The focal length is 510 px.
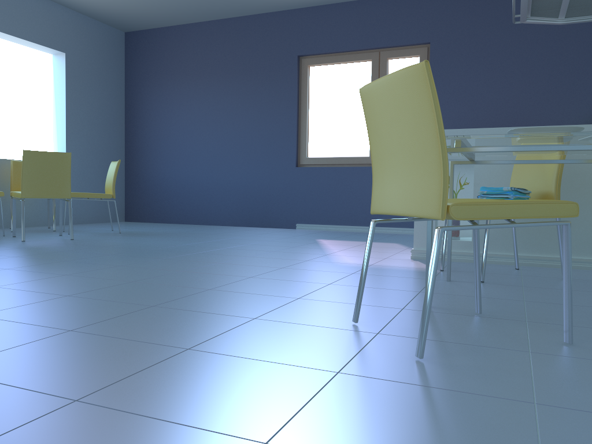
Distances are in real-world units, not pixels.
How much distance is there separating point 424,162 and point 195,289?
3.79 ft

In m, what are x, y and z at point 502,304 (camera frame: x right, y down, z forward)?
(0.75, 0.30, 1.86)

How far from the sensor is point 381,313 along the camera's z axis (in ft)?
5.54

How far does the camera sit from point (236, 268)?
267 centimetres

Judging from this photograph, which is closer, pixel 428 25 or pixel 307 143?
pixel 428 25

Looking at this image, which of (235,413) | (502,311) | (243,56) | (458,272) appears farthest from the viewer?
(243,56)

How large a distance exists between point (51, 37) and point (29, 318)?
5140 millimetres

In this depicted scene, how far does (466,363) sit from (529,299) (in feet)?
3.01

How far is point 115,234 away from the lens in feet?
15.6

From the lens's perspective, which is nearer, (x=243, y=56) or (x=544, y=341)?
(x=544, y=341)

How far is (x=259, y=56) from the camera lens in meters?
6.01

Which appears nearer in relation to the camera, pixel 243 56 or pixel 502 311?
pixel 502 311

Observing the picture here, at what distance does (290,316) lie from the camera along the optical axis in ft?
5.33

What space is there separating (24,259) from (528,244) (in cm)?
288

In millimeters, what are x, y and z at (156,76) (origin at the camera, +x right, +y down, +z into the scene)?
(-1794, -1876, 6589)

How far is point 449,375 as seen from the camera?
43.6 inches

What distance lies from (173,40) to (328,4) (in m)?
2.08

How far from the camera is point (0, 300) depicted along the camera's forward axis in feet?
5.89

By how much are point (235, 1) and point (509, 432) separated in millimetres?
5607

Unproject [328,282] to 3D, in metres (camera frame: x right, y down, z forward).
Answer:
(0.15, 0.27, 2.28)

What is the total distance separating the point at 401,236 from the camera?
5.04m

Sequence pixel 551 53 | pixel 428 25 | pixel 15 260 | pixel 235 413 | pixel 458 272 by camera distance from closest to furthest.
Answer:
pixel 235 413 → pixel 458 272 → pixel 15 260 → pixel 551 53 → pixel 428 25

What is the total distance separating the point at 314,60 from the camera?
5786 millimetres
